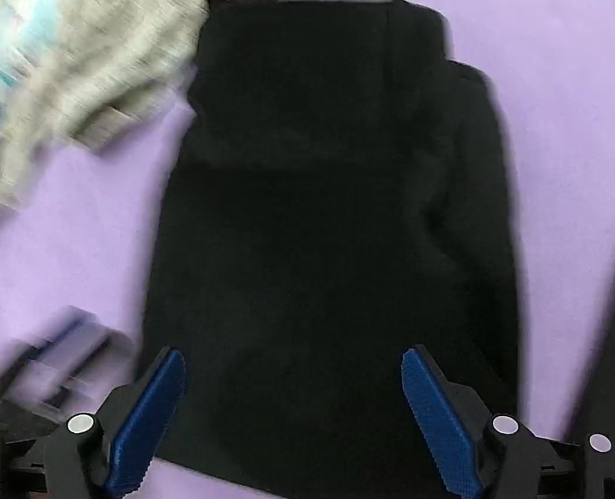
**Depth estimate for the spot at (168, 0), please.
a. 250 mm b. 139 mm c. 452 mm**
c

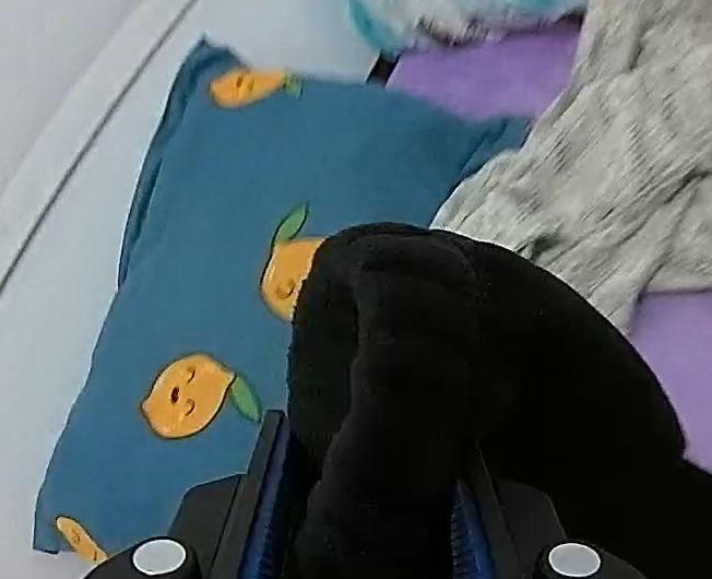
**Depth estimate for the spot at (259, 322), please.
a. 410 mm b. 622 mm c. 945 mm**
b

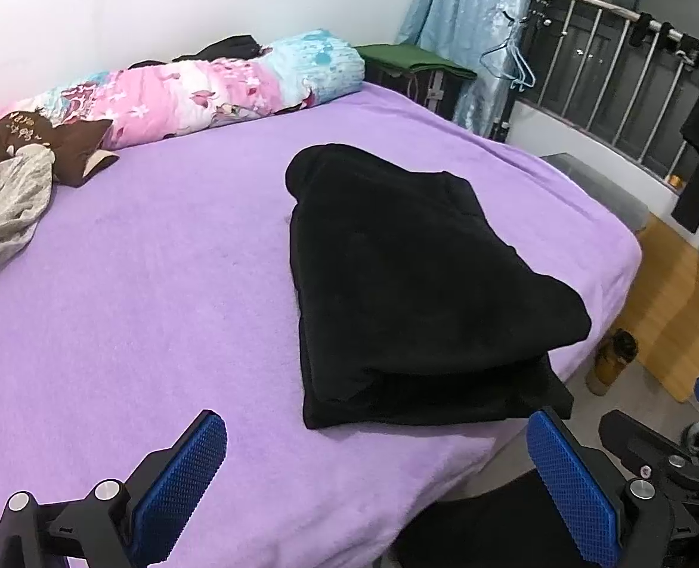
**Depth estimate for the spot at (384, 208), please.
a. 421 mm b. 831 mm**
a

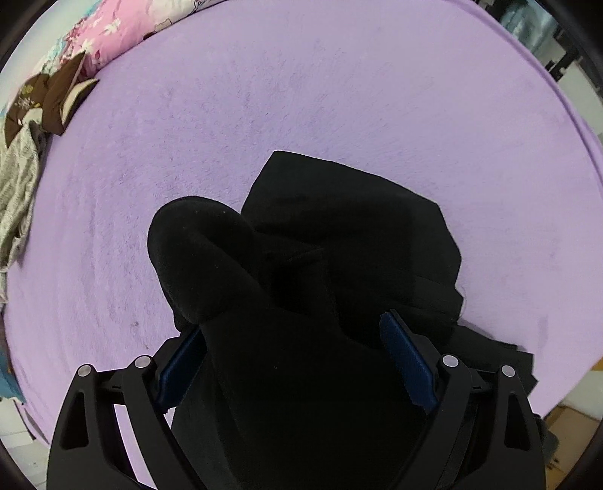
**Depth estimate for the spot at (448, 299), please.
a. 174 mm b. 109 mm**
a

